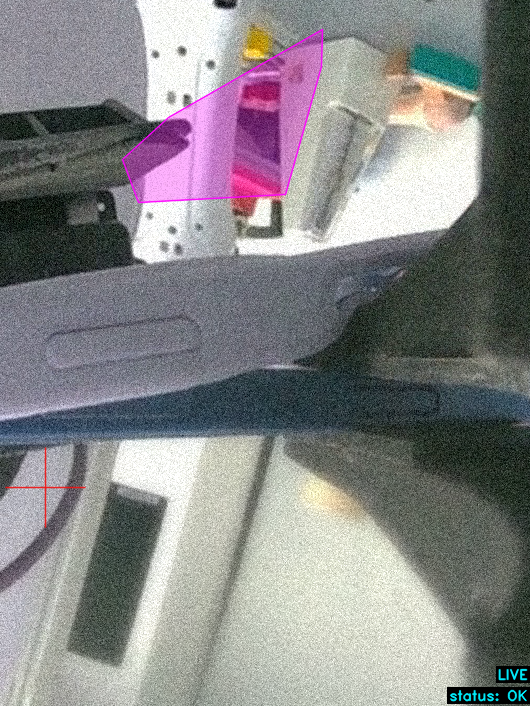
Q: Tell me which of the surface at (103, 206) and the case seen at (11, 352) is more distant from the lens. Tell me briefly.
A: The surface at (103, 206) is the farther one.
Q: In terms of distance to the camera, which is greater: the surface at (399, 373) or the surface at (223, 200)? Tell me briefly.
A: The surface at (223, 200) is the farther one.
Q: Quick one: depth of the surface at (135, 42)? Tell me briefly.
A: About 85.3cm from the camera.
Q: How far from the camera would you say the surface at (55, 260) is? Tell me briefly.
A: About 25.3cm from the camera.
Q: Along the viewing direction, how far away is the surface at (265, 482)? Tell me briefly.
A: 360.6cm or so.
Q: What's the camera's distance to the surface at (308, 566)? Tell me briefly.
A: 341.5cm from the camera.
